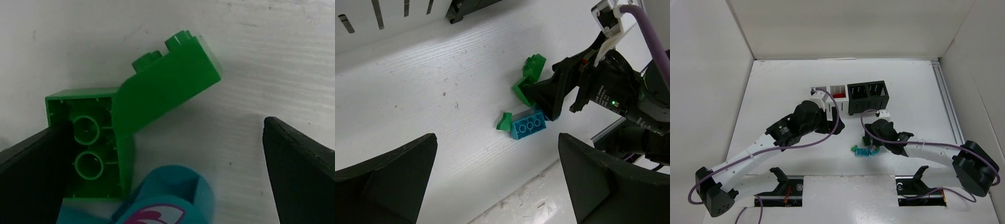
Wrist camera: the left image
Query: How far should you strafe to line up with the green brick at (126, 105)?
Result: 1.6 cm to the left
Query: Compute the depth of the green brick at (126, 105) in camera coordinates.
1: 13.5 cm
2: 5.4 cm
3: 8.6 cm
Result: 1
